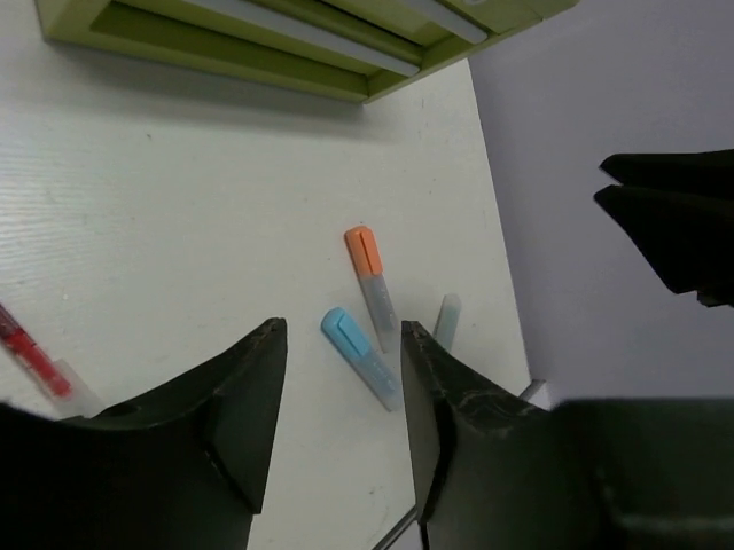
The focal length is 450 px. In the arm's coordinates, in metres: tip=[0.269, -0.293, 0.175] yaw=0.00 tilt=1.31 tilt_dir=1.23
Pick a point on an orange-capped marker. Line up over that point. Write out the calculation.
Orange-capped marker: at (360, 237)
Spot straight below the gripper: (124, 356)
Error right in the picture ≈ 0.177 m
Error up in the picture ≈ 0.116 m
Picture right, in the arm's axes = (cos(yaw), sin(yaw)) = (cos(0.00), sin(0.00)) = (1.000, 0.000)
Picture up, in the arm's axes = (-sin(yaw), cos(yaw)) = (0.000, 1.000)
Move = error right * picture right + error up * picture up = 0.177 * (1.000, 0.000) + 0.116 * (0.000, 1.000) = (0.177, 0.116) m
Goal = tip + move = (0.269, -0.293) + (0.177, 0.116) = (0.446, -0.177) m
Length of the move = sqrt(0.177^2 + 0.116^2) = 0.212 m
Lined up before the move (within 0.02 m)? 0.212 >= 0.02, so no
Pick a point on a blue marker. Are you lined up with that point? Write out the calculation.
Blue marker: at (340, 327)
Spot straight below the gripper: (124, 356)
Error right in the picture ≈ 0.156 m
Error up in the picture ≈ 0.035 m
Picture right, in the arm's axes = (cos(yaw), sin(yaw)) = (cos(0.00), sin(0.00)) = (1.000, 0.000)
Picture up, in the arm's axes = (-sin(yaw), cos(yaw)) = (0.000, 1.000)
Move = error right * picture right + error up * picture up = 0.156 * (1.000, 0.000) + 0.035 * (0.000, 1.000) = (0.156, 0.035) m
Goal = tip + move = (0.269, -0.293) + (0.156, 0.035) = (0.425, -0.258) m
Length of the move = sqrt(0.156^2 + 0.035^2) = 0.160 m
Lined up (within 0.02 m)? 0.160 >= 0.02, so no
